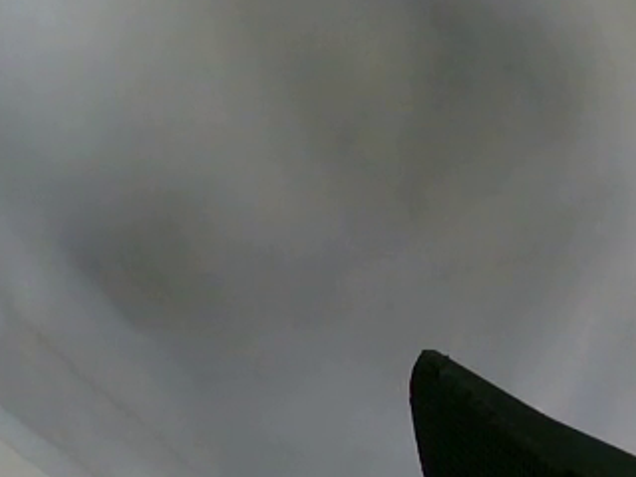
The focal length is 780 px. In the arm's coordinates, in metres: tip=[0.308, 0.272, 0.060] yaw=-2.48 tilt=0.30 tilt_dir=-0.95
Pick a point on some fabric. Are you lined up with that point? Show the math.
Fabric: pixel (191, 110)
Going straight down, the gripper lands at: (186, 247)
Error right in the picture ≈ 0.001 m
Error up in the picture ≈ 0.035 m
Picture right, in the arm's axes = (cos(yaw), sin(yaw)) = (cos(-2.48), sin(-2.48)) = (-0.789, -0.614)
Picture up, in the arm's axes = (-sin(yaw), cos(yaw)) = (0.614, -0.789)
Move = error right × picture right + error up × picture up = 0.001 × (-0.789, -0.614) + 0.035 × (0.614, -0.789) = (0.021, -0.028) m
Target = tip + move = (0.308, 0.272) + (0.021, -0.028) = (0.329, 0.244) m
Distance to move = √(0.021² + (-0.028)²) = 0.035 m
Lined up (within 0.02 m)? 0.035 ≥ 0.02, so no
